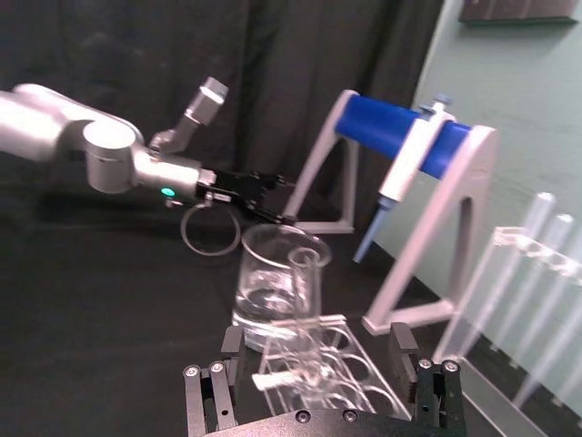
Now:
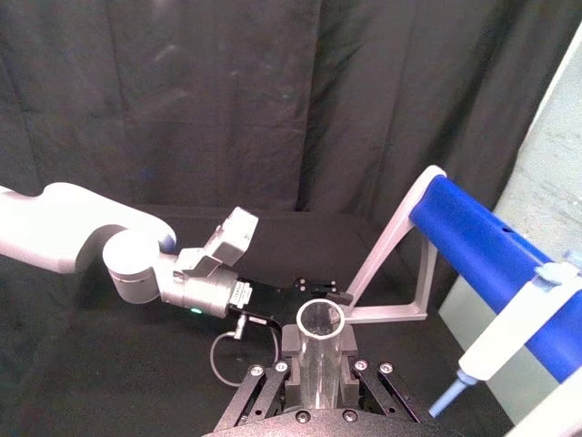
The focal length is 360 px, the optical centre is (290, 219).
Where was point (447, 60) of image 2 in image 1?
[351, 39]
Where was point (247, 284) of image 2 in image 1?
[211, 171]
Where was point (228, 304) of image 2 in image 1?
[197, 182]
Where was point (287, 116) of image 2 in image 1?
[224, 79]
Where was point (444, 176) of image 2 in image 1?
[357, 95]
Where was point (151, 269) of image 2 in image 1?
[128, 149]
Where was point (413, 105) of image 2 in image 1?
[327, 75]
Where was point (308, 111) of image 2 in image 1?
[242, 76]
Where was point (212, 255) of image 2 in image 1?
[192, 116]
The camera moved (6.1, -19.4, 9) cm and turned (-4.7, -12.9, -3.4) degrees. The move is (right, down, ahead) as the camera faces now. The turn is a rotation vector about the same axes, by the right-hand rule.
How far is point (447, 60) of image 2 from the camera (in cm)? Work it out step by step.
In image 1: (351, 39)
Lens distortion: small
Without the rotation = (351, 39) rotated by (4.7, 12.9, 3.4) degrees = (458, -8)
Disparity in y = -8 - 60 = -68 px
Pixels from centre = -8 - 219 = -227 px
Depth = (focal length × move down - pixels from centre × move ahead) / disparity = (360 × (-19.4) - (-227) × 9) / (-68) = (-6984 - (-2043)) / (-68) = -4941 / (-68) = 72.7 cm
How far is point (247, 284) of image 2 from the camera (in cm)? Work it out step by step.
In image 1: (211, 171)
Lens distortion: small
Without the rotation = (211, 171) rotated by (4.7, 12.9, 3.4) degrees = (297, 140)
Disparity in y = 140 - 284 = -144 px
Pixels from centre = 140 - 219 = -79 px
Depth = (focal length × move down - pixels from centre × move ahead) / disparity = (360 × (-19.4) - (-79) × 9) / (-144) = (-6984 - (-711)) / (-144) = -6273 / (-144) = 43.6 cm
